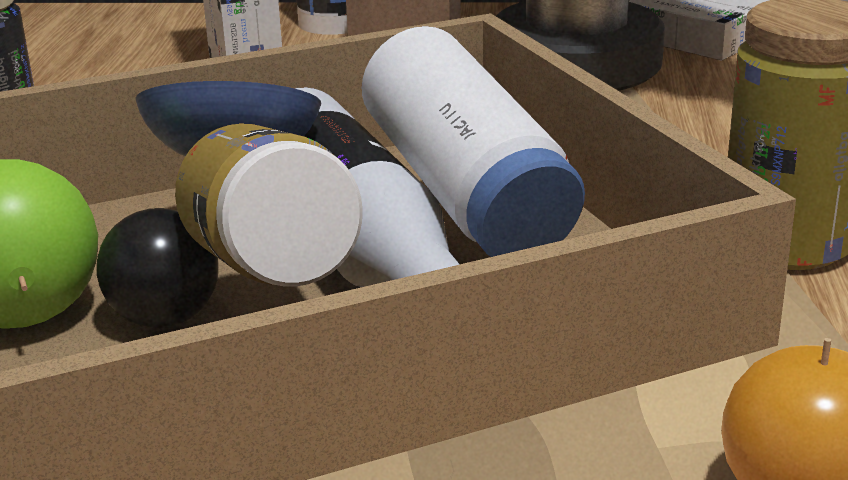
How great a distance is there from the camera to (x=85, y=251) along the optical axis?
1.921 ft

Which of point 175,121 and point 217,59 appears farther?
point 217,59

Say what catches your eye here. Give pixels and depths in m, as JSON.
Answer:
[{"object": "ball", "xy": [155, 269], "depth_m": 0.568}, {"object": "jar", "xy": [472, 143], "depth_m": 0.574}]

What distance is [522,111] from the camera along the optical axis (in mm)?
597

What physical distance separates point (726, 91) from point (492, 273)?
43.1 cm

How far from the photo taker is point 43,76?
0.93 metres

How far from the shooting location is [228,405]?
1.546 ft

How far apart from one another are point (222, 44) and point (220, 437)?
439 mm

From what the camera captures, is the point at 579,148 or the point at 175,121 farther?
the point at 579,148

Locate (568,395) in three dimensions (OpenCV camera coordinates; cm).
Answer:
(6.2, 6.7, 54.0)

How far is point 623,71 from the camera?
863 millimetres

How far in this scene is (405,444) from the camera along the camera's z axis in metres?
0.51

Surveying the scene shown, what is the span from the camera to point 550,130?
72.4 cm

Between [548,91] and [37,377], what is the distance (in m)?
0.37

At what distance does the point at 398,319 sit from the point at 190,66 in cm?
29.2

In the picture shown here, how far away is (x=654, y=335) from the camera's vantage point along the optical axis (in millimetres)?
545

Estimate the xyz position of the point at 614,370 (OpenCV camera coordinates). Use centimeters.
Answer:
(8.3, 5.7, 54.4)

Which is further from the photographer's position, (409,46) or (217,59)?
(217,59)
